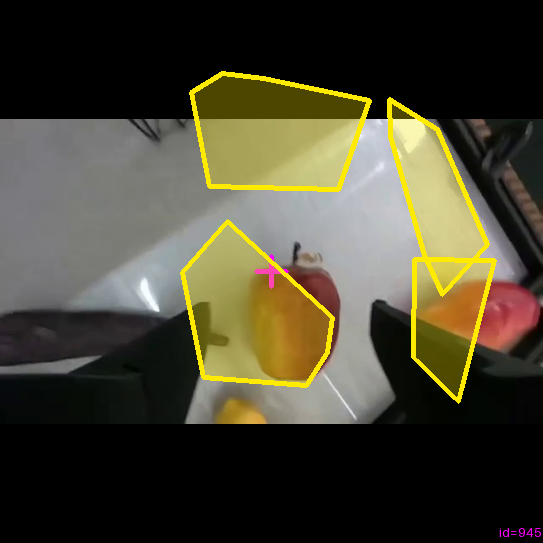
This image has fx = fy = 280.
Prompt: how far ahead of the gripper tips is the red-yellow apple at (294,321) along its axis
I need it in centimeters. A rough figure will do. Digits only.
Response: 6

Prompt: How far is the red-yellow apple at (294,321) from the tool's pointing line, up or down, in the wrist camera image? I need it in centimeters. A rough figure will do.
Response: down: 4

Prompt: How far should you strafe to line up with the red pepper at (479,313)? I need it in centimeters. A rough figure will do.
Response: right: 16

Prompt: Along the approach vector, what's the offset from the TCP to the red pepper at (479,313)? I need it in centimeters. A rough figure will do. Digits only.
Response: 11

